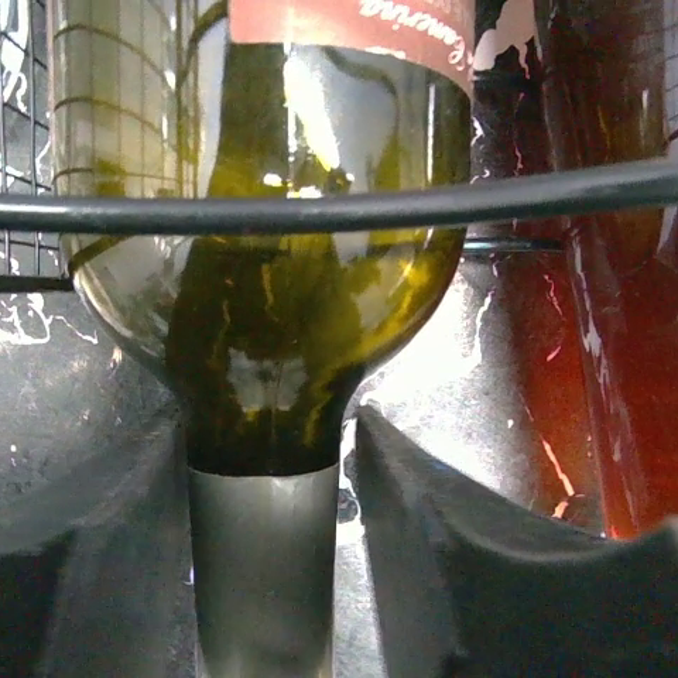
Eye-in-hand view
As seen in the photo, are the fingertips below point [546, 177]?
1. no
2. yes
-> 2. yes
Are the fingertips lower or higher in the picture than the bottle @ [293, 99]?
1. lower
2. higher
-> 1. lower
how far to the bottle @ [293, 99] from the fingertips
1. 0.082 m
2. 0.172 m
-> 1. 0.082 m
